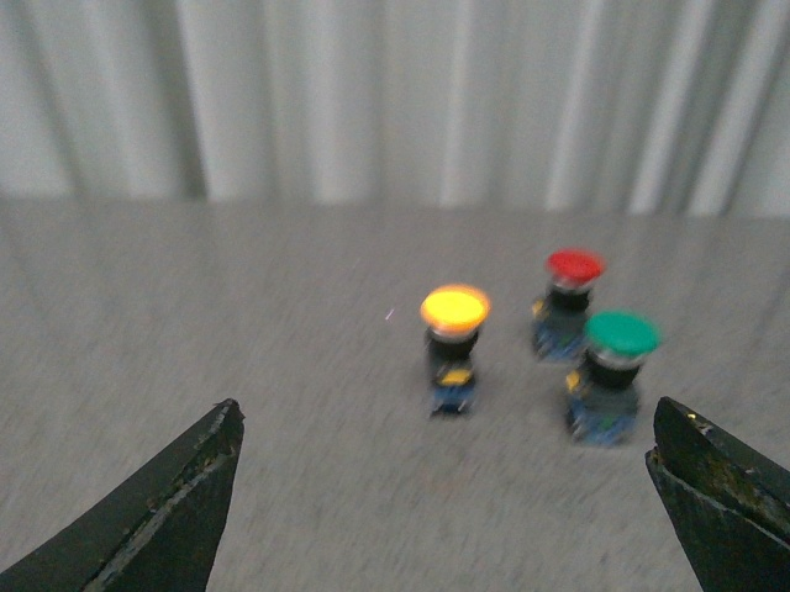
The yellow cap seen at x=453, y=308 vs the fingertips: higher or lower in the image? higher
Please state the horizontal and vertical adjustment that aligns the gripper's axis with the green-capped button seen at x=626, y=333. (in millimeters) 117 millimeters to the right; 78 millimeters down
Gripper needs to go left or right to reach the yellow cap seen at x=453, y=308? right
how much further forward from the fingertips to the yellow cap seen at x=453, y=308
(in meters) 0.174 meters
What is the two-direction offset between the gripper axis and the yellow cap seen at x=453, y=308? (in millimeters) 26 millimeters to the right; 80 millimeters down
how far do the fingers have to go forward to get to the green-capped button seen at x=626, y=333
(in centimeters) 14.4 centimeters
